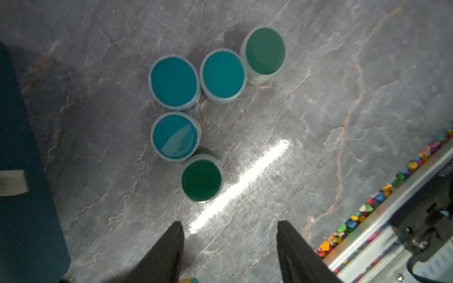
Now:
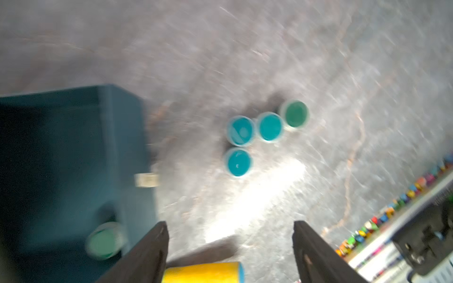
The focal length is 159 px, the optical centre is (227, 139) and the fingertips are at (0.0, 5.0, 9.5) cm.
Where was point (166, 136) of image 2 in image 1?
[62, 103]
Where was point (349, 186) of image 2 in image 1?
[341, 162]
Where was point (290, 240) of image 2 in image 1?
[268, 239]
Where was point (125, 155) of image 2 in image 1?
out of view
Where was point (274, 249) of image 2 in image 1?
[245, 252]
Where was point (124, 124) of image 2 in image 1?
out of view
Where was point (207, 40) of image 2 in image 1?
out of view
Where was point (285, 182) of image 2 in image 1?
[257, 163]
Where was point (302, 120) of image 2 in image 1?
[276, 63]
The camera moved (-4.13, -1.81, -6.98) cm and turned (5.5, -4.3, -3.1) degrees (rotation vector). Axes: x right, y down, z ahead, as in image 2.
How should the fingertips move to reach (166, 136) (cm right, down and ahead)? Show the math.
Same point in image 1: (62, 103)
Lens distortion: small
Without the rotation = (62, 103) rotated by (-5.5, 4.3, 3.1) degrees = (89, 113)
Shift in x = 89 - 166 = -77 px
Pixels from centre = 89 - 227 = -138 px
Depth = (focal length · move right - pixels from centre · move ahead) / shift = (159 · (-4.13) - (-138) · (-6.98)) / (-77) = (-656.67 - 963.24) / (-77) = -1619.91 / (-77) = 21.0 cm
Right of the camera = (x - centre x) · depth / focal length = (166 - 227) · 21.0 / 159 = -8.1 cm
Down from the camera = (y - centre y) · depth / focal length = (136 - 139) · 21.0 / 159 = -0.4 cm
Offset = (right, down, depth) - fingertips = (-8.1, -0.4, 21.0) - (0.0, 5.0, 9.5) = (-8.1, -5.4, 11.5) cm
If I closed now, would that point be between the fingertips? no
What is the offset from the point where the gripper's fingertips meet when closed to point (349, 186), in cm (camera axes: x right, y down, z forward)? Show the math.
Same point in image 1: (341, 162)
Lens distortion: small
Without the rotation = (341, 162) rotated by (-5.5, 4.3, 3.1) degrees = (361, 187)
Shift in x = 361 - 349 = 12 px
Pixels from centre = 361 - 227 = 134 px
Depth = (focal length · move right - pixels from centre · move ahead) / shift = (159 · (-4.13) - 134 · (-6.98)) / 12 = (-656.67 - (-935.32)) / 12 = 278.65 / 12 = 23.2 cm
Right of the camera ≈ 17.7 cm
Down from the camera ≈ 6.5 cm
Offset = (right, down, depth) - fingertips = (17.7, 6.5, 23.2) - (0.0, 5.0, 9.5) = (17.7, 1.5, 13.7) cm
If I closed now, would that point be between the fingertips? no
